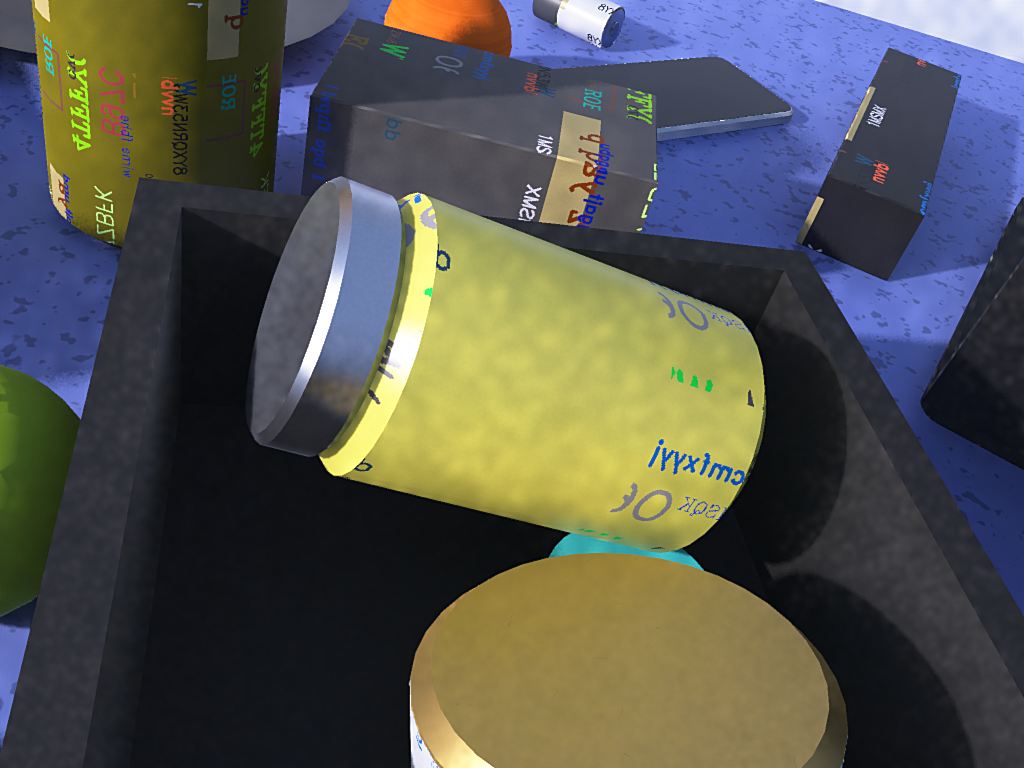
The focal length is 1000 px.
[request] Along the viewing direction, how far away is the battery @ column 584, row 19? Tell me briefly.
[reply] It's 0.586 m away.
[request] Along the viewing direction, how far away is the jar @ column 502, row 373? Tell me briefly.
[reply] It's 0.210 m away.
[request] Along the viewing direction, how far away is the box @ column 884, row 167? Tell me briefly.
[reply] It's 0.470 m away.
[request] Along the viewing direction, how far away is the surface at column 764, row 113? Tell me briefly.
[reply] It's 0.561 m away.
